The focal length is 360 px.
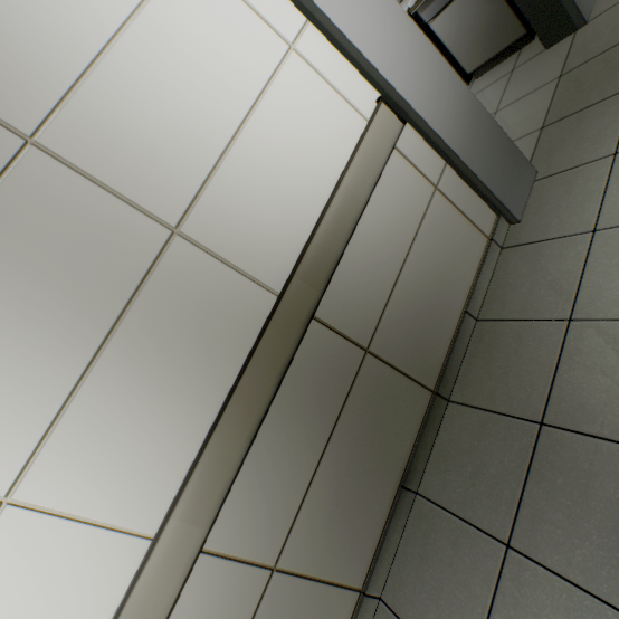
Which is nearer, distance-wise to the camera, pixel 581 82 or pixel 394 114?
pixel 394 114

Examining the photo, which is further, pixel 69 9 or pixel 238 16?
pixel 238 16

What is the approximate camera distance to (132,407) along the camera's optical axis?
4.11ft

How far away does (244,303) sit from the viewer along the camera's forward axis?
1.45 meters

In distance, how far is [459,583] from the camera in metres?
1.46

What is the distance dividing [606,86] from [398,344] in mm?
2086

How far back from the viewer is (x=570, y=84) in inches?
96.6

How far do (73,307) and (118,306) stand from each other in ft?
0.44

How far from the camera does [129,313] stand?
1.26 m

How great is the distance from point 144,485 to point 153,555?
230mm

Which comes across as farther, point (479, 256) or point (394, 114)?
point (479, 256)

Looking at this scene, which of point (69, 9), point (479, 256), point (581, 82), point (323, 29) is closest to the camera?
point (69, 9)

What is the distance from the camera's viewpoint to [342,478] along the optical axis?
1.64 meters

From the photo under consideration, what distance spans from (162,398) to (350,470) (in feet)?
3.01

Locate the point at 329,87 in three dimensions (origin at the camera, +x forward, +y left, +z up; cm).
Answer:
(167, -9, 104)

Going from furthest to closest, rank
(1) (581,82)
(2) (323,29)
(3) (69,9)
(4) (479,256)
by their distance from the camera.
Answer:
(1) (581,82) → (4) (479,256) → (2) (323,29) → (3) (69,9)

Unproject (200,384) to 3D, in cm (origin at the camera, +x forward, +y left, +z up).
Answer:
(136, 42, -29)

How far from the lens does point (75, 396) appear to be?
1177 mm

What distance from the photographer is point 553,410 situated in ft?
4.94

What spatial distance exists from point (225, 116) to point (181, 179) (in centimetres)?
33

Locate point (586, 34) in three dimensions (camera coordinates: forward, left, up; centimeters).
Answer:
(259, -200, 200)

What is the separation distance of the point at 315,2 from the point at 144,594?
2390 millimetres

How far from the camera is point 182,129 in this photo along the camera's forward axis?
1.36m
